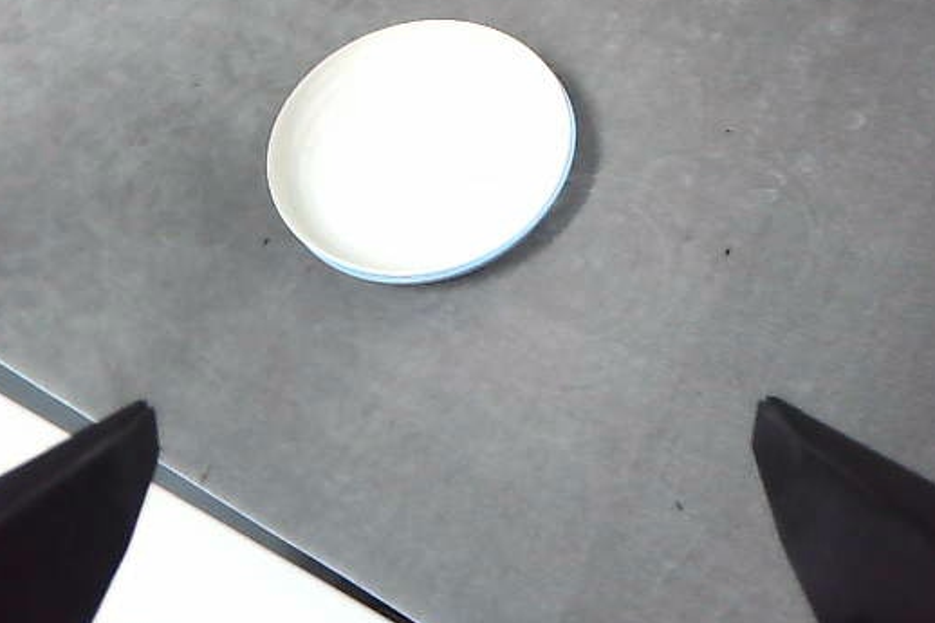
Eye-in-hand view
whats the distance to the white plate at pixel (414,145) from the gripper fingers
444mm.

How far left or right should I steer the arm to line up with the blue plate at pixel (558,186)?
64mm to the right.

